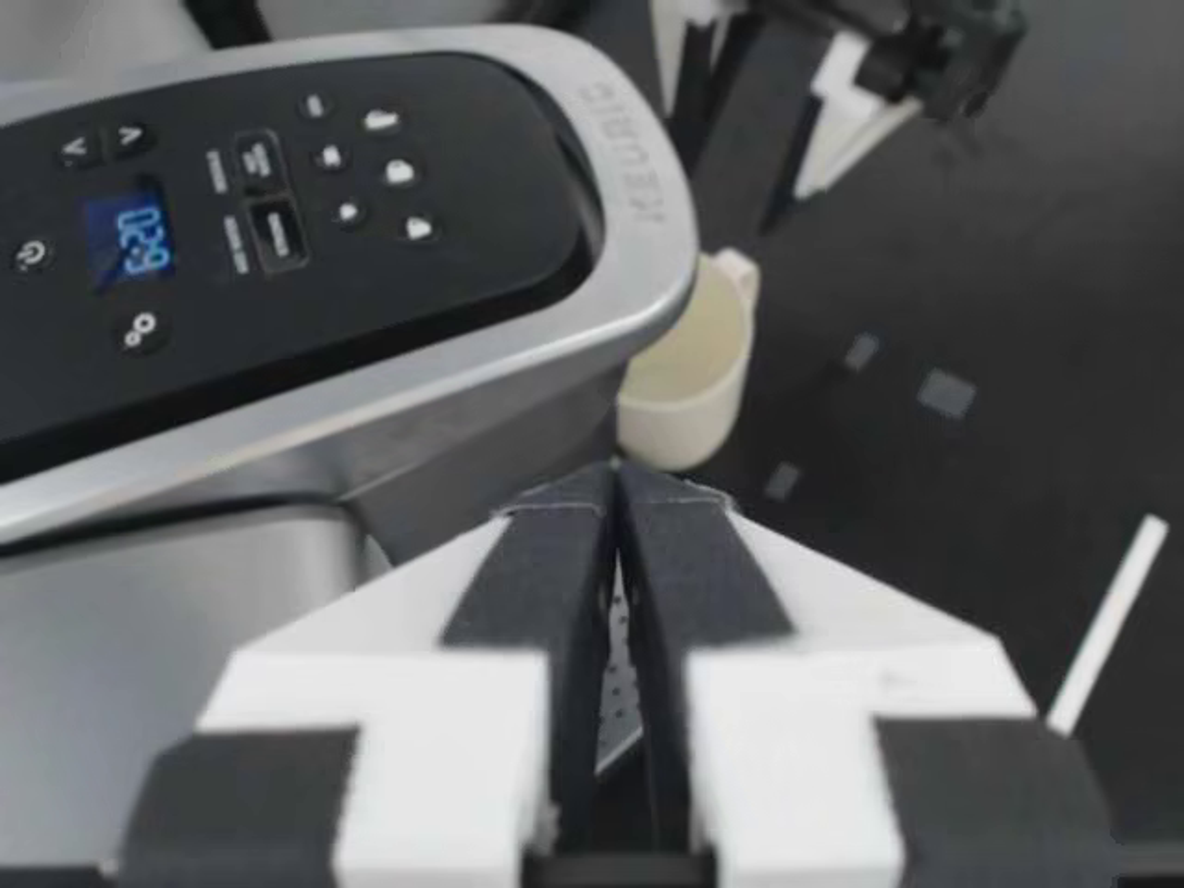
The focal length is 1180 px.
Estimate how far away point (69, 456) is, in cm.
23.5
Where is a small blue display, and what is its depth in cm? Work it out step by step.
Position in the image: (130, 239)
Endpoints: (89, 246), (168, 229)
Span in pixels = sqrt((168 - 89)**2 + (246 - 229)**2) = 81 px
Real span ~ 1.7 cm
Depth = focal length * real span / span in pixels = 1180 * 1.7 / 81 = 24.8 cm
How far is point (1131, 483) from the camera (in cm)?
53.4
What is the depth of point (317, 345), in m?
0.241
